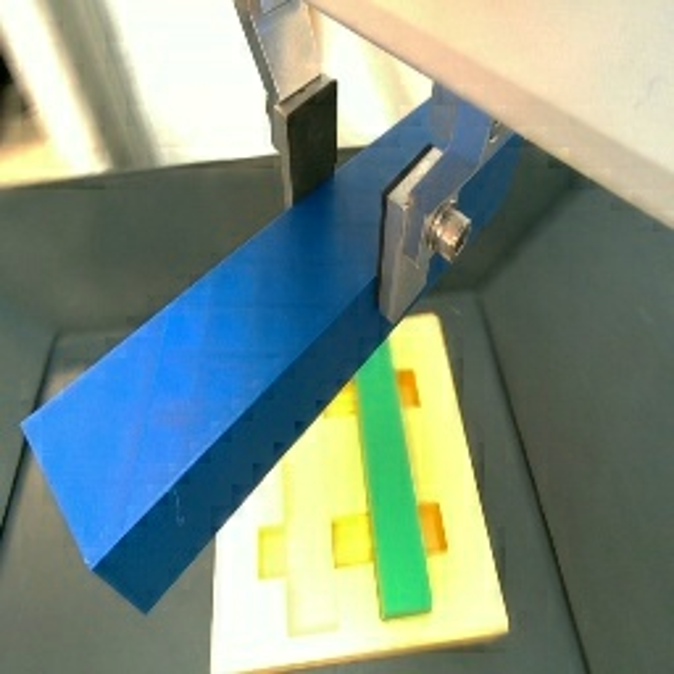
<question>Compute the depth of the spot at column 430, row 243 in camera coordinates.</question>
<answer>11.4 centimeters</answer>
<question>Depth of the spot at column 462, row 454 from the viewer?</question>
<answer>37.6 centimeters</answer>
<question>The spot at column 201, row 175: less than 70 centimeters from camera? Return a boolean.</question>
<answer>True</answer>
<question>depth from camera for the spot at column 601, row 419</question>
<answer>37.7 centimeters</answer>
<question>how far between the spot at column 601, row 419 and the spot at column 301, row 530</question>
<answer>28.5 centimeters</answer>
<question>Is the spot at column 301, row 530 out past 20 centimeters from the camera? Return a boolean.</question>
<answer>True</answer>
